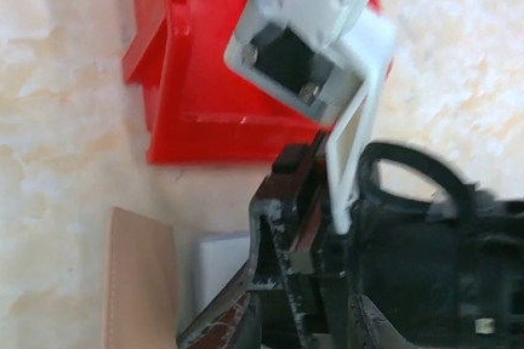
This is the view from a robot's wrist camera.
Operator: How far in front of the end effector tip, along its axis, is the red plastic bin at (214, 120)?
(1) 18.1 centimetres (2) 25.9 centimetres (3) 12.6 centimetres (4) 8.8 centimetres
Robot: 3
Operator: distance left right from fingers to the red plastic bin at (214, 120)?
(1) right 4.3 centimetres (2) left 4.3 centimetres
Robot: 2
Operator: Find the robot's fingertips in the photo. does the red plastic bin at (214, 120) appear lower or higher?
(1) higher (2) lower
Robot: 1
